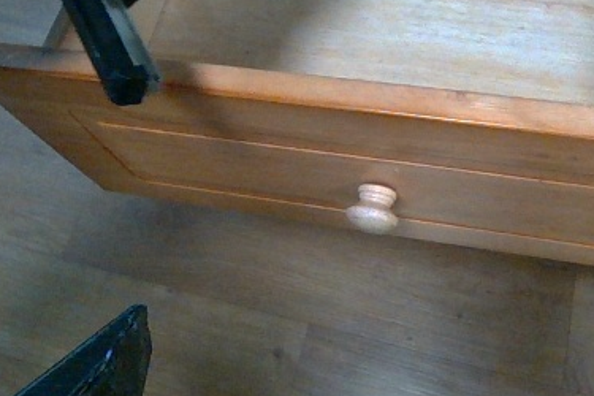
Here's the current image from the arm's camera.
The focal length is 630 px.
Which direction, left or right, would you tug the drawer seen at (528,21) to get it nearer the middle of the image?
Left
If the left and right halves of the photo were swapped, would the part of the drawer seen at (528,21) end up in the left half?
Yes
